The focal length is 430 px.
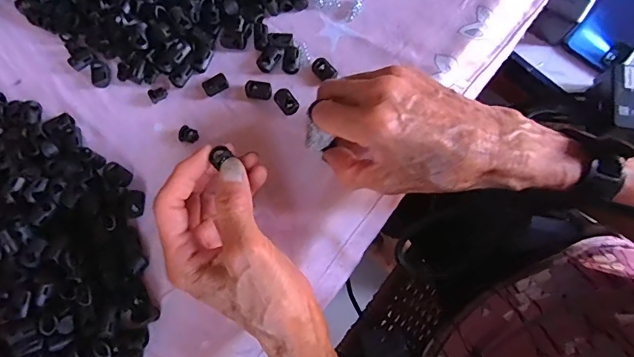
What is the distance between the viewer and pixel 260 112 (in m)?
0.341

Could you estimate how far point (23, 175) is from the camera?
12.45 inches

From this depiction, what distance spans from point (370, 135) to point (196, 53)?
17.7 cm

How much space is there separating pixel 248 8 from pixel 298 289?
232 mm

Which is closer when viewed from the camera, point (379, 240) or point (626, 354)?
point (626, 354)

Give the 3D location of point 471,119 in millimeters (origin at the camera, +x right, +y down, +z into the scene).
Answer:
(95, -36, 265)

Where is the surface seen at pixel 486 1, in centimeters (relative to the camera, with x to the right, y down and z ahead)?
(13.8, -14.4, 35.4)

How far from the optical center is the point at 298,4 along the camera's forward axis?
35.8 centimetres

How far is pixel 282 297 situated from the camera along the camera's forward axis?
9.97 inches

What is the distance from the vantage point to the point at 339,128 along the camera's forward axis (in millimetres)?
264

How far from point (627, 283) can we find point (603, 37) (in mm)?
284

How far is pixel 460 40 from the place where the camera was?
0.350 meters

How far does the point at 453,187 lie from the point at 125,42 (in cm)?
27.7

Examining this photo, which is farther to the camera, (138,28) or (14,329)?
(138,28)

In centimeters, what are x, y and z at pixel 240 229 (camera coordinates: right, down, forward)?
(-4.4, 2.9, 24.8)

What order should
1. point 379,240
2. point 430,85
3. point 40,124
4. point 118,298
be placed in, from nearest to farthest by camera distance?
point 430,85, point 118,298, point 40,124, point 379,240

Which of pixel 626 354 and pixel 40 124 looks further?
pixel 40 124

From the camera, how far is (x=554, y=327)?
0.338 m

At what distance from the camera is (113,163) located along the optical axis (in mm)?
333

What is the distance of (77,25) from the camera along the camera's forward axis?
0.355 m

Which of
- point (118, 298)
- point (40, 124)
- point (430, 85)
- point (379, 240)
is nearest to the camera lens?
point (430, 85)

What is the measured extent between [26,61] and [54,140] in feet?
0.286

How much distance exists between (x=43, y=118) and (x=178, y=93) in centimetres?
11.0
